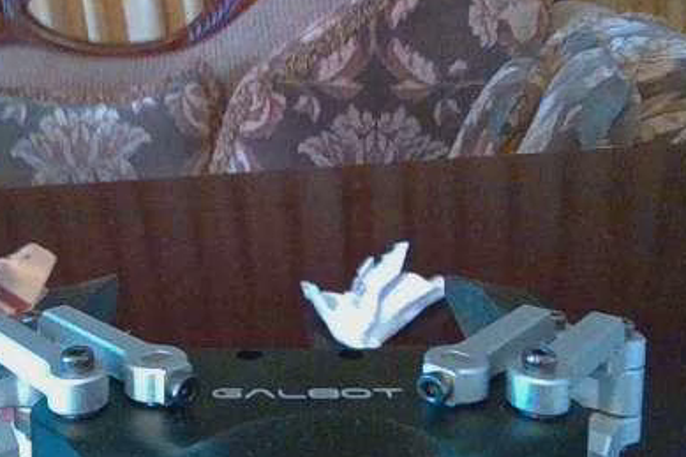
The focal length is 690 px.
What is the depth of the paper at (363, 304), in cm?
37.7
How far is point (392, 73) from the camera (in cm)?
147.5
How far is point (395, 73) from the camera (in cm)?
147.4
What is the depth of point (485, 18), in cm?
142.7
